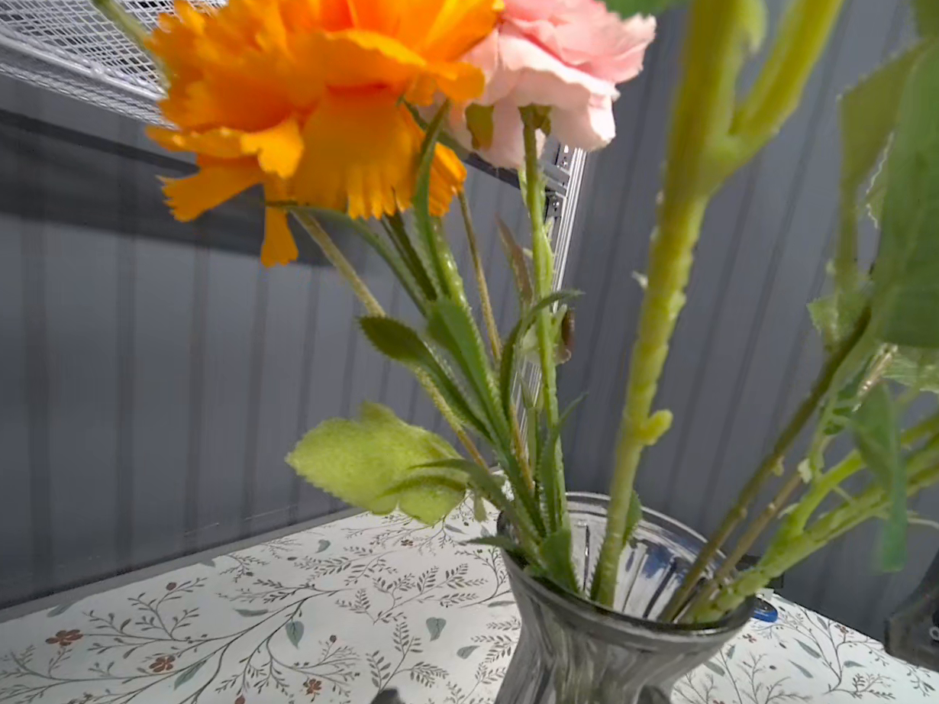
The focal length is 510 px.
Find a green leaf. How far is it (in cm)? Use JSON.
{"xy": [356, 455], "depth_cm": 15.2}
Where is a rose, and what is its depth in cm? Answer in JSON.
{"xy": [559, 54], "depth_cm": 13.5}
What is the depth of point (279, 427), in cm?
56.9
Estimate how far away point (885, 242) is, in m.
0.098
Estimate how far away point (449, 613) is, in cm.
49.2
